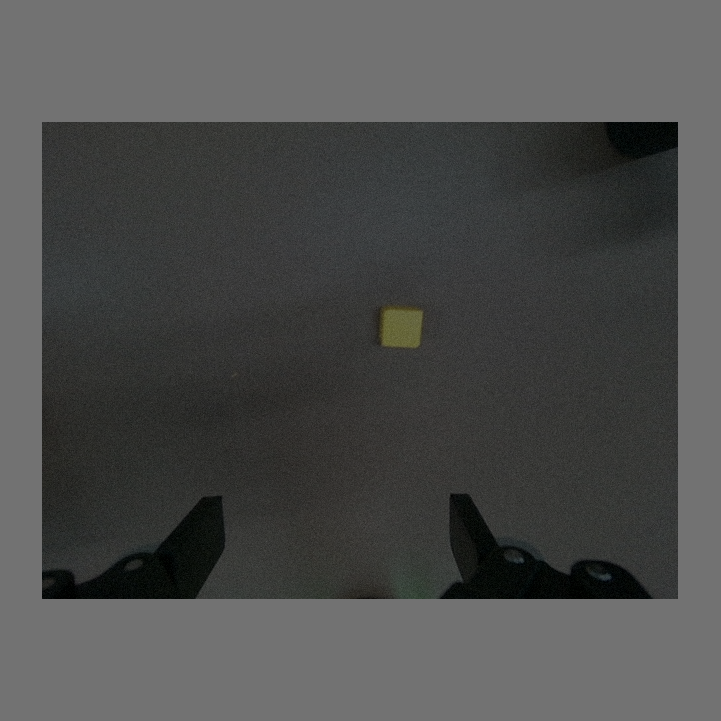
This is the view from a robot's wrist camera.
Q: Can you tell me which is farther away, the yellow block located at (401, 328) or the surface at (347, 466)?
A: surface at (347, 466)
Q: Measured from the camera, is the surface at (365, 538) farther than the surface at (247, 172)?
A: Yep
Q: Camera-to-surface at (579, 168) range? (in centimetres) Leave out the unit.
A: 50.5
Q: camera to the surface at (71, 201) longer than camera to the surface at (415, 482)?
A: Nope
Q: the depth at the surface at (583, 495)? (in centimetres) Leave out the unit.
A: 64.3
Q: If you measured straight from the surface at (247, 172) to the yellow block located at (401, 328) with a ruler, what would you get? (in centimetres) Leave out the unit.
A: 28.4
